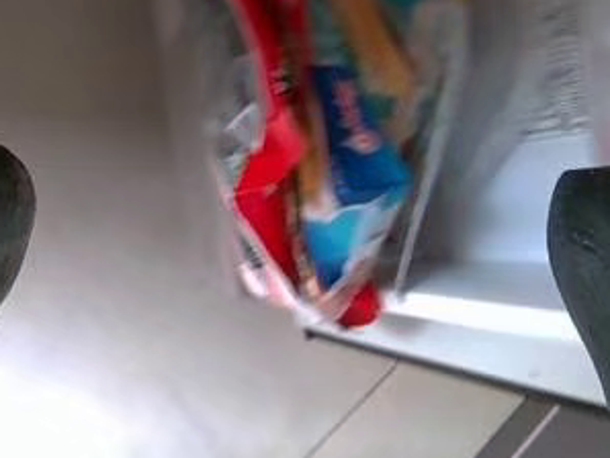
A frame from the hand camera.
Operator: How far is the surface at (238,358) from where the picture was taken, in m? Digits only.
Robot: 0.716
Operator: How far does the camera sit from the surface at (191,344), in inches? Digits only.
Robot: 27.4
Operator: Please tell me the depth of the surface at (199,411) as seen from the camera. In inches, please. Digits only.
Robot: 27.6
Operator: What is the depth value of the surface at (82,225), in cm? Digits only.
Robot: 65.3
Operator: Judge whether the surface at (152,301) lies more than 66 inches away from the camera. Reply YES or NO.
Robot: NO
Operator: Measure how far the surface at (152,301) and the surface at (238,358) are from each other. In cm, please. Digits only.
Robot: 9.2
